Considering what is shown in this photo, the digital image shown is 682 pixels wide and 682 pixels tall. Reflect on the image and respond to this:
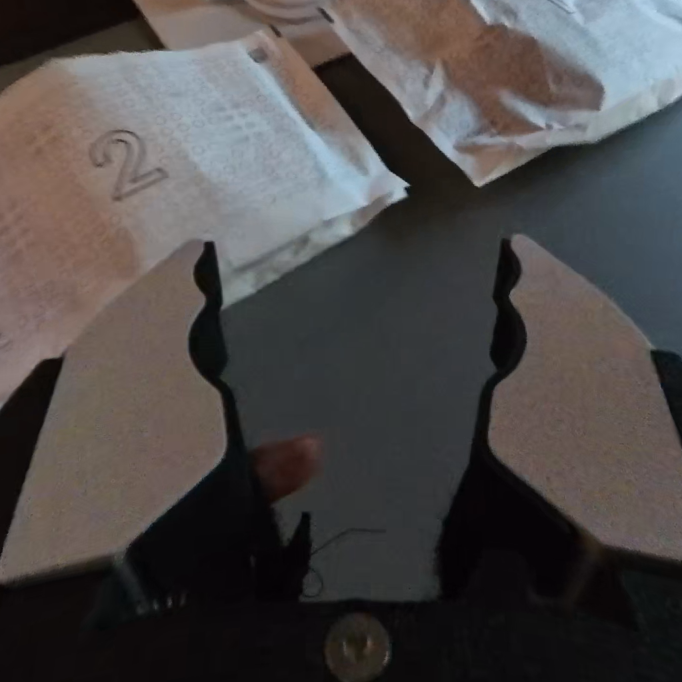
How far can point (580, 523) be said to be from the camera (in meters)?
0.07

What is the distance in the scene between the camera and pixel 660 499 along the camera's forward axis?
0.223 ft

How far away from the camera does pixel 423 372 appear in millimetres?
271

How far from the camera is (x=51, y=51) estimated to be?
0.37 metres

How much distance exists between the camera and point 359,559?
0.24 meters

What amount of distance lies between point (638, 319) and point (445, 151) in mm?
139

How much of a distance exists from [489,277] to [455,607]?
9.97 inches

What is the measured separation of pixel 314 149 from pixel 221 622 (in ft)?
0.90

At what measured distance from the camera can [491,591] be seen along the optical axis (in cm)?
6.0

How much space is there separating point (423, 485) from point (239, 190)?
0.554ft

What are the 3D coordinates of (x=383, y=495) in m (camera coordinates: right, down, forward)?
(0.020, 0.066, 0.251)

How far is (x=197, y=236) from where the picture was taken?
10.25 inches

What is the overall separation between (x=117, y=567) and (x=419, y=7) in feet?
1.20

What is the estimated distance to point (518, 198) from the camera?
31.0cm

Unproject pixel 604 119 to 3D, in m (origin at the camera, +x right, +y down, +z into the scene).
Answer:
(0.155, -0.131, 0.295)

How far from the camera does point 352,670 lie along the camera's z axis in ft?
0.18

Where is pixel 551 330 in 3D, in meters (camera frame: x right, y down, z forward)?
(0.037, -0.003, 0.093)
